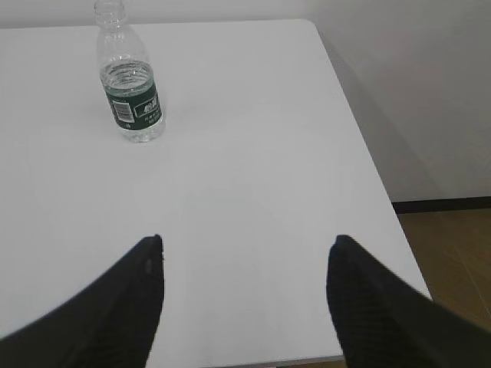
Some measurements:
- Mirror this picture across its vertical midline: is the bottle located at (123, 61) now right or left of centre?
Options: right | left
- right
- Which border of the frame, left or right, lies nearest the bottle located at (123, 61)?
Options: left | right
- left
